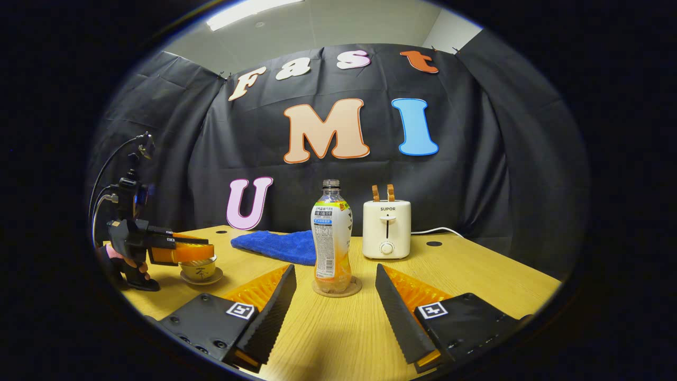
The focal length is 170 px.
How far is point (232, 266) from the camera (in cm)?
32.4
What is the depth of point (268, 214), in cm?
77.8
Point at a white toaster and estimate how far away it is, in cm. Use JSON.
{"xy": [386, 216], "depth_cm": 38.9}
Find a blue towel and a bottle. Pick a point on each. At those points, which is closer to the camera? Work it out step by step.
Blue towel: at (290, 247), depth ≈ 43.8 cm
Bottle: at (332, 213), depth ≈ 23.0 cm
Depths: 23.0 < 43.8
Closer to the camera: bottle
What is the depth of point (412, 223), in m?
0.620
